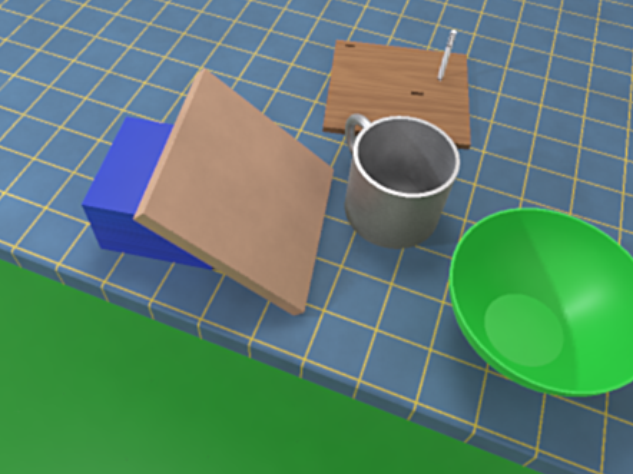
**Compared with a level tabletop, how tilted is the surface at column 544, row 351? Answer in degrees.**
0°

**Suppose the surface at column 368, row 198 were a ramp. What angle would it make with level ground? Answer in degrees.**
90°

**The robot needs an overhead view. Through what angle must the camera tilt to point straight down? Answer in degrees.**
33°

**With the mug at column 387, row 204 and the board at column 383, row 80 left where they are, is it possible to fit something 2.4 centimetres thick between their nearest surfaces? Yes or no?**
yes

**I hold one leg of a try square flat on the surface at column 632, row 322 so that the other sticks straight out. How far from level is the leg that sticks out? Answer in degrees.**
26°

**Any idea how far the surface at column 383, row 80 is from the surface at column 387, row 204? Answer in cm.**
22.3 centimetres

